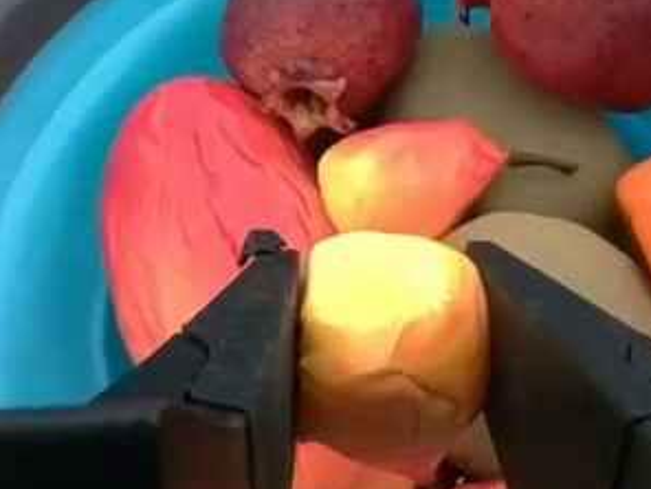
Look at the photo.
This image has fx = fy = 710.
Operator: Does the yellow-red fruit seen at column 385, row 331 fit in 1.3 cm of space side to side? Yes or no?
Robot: no
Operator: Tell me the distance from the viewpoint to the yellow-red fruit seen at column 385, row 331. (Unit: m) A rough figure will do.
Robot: 0.08 m
